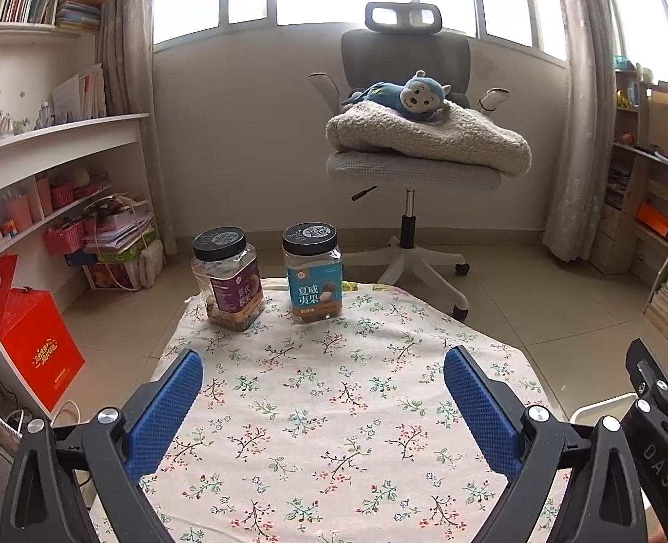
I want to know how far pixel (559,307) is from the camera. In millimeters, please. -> Roughly 957 millimeters.
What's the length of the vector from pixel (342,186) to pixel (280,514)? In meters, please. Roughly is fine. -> Roughly 1.28 meters.
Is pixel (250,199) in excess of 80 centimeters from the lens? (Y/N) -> Y.
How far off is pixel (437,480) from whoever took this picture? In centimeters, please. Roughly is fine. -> Roughly 27 centimeters.
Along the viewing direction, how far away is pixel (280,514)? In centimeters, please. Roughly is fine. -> Roughly 24 centimeters.
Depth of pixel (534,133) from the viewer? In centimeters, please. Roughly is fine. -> Roughly 118 centimeters.
